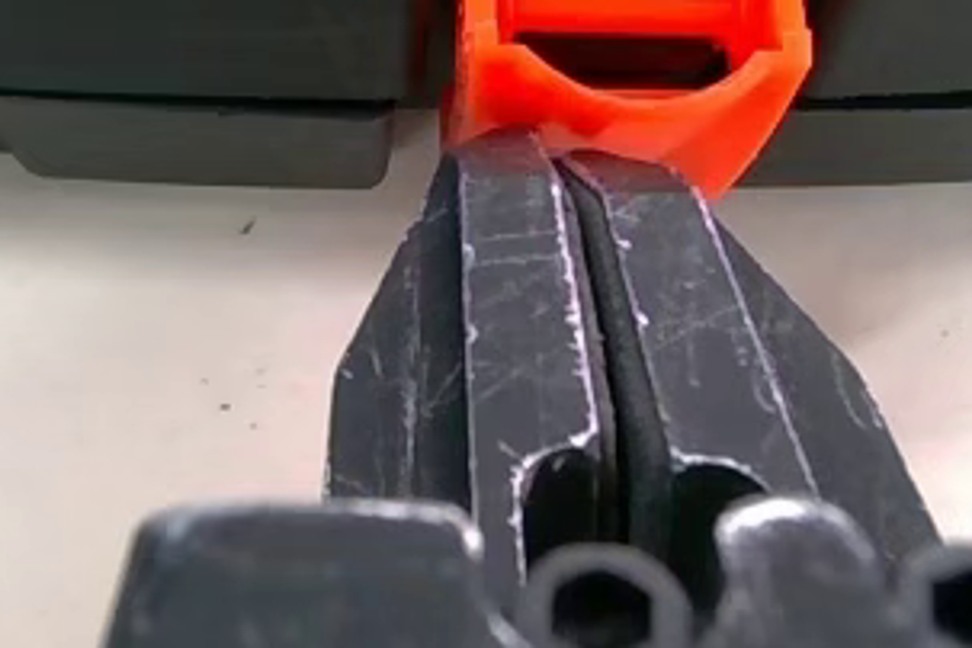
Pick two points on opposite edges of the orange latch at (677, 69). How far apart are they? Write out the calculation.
Real size ≈ 2.7 cm
Endpoints: (458, 62), (808, 74)
Size in pixels = √((808 - 458)² + (74 - 62)²) = 350 px
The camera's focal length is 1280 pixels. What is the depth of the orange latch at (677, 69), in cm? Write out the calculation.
Depth = focal length · real size / size in pixels = 1280 · 2.7 / 350 = 9.9 cm
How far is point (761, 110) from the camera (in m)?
0.10
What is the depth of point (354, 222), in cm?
14.4
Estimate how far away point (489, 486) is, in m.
0.06
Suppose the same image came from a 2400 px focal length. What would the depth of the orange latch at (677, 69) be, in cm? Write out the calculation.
Depth = focal length · real size / size in pixels = 2400 · 2.7 / 350 = 18.5 cm
